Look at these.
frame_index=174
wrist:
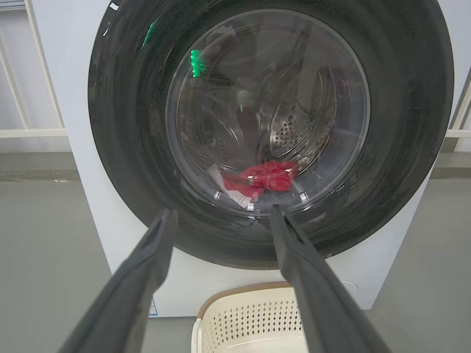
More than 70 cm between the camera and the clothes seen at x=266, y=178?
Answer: no
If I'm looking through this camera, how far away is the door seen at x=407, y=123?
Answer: 31.1 cm
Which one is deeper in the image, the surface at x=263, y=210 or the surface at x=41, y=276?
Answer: the surface at x=41, y=276
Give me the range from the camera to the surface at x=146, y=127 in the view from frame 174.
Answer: 32.2 cm
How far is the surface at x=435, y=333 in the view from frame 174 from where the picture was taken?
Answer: 54.1 cm
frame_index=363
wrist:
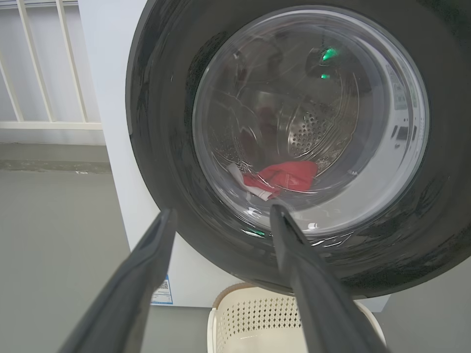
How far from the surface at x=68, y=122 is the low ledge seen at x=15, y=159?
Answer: 31.6 cm
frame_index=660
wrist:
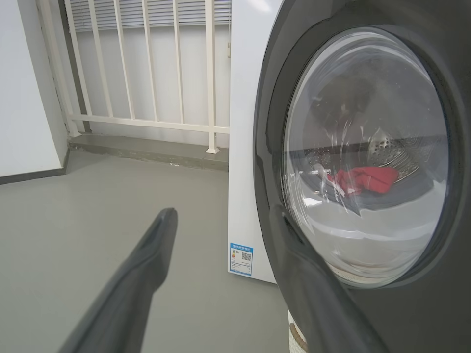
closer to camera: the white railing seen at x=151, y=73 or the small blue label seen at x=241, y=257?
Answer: the small blue label
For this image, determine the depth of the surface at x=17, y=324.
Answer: 54.6 cm
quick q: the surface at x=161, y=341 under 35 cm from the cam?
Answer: no
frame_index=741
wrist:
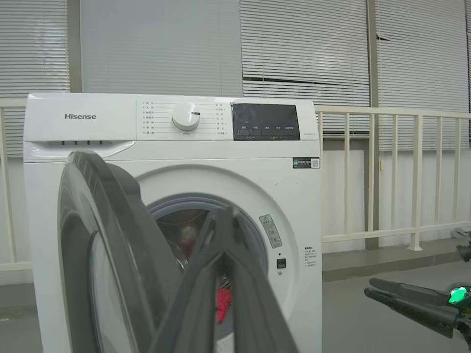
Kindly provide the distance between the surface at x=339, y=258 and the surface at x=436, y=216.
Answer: 64.0 cm
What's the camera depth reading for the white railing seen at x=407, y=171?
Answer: 137.8 cm
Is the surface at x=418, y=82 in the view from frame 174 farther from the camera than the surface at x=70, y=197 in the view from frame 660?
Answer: no
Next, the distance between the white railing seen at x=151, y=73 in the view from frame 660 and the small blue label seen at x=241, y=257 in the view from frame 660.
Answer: 99.9 cm
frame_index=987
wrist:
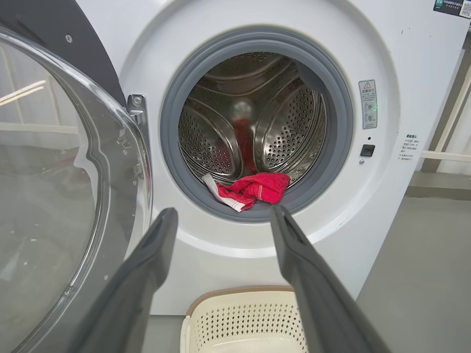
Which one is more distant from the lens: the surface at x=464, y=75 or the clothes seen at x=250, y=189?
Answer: the surface at x=464, y=75
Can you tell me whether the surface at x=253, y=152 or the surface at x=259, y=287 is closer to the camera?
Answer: the surface at x=259, y=287
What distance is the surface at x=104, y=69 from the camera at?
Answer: 25.7 cm
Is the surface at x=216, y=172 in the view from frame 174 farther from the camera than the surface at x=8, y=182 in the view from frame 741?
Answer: no
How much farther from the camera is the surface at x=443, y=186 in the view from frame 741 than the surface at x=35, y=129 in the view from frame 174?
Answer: 44.2 cm
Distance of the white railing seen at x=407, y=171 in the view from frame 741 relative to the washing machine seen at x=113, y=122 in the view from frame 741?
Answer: 152.9 cm
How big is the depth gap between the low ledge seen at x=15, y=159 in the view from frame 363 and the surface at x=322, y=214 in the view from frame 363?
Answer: 62.2 cm
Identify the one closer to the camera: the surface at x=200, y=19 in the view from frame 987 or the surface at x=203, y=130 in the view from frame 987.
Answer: the surface at x=200, y=19 in the view from frame 987
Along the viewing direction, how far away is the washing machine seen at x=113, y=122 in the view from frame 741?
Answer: 42.5 cm
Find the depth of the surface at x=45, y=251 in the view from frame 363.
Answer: 70.6 cm
